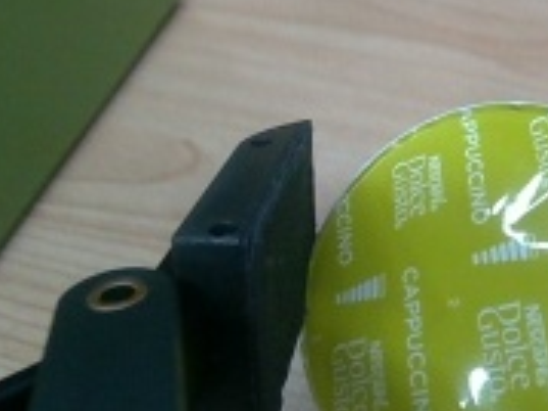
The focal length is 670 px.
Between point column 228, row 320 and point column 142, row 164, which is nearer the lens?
point column 228, row 320
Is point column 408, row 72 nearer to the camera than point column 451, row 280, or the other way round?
point column 451, row 280
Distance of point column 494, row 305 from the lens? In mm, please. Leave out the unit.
72
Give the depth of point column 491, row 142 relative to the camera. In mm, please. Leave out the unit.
79
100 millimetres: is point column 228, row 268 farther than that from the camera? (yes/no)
No
